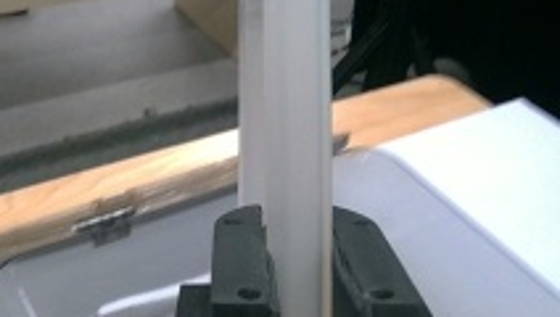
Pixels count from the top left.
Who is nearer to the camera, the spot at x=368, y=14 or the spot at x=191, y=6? the spot at x=368, y=14
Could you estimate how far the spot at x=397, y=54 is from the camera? 5.2 ft
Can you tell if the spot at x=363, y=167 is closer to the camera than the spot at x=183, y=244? no
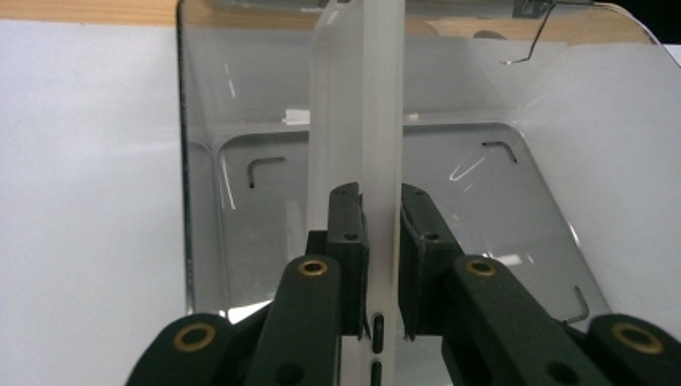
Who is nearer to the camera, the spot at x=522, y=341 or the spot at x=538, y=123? the spot at x=522, y=341
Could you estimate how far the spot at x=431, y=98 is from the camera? 0.8 ft
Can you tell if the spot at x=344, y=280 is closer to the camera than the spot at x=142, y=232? yes
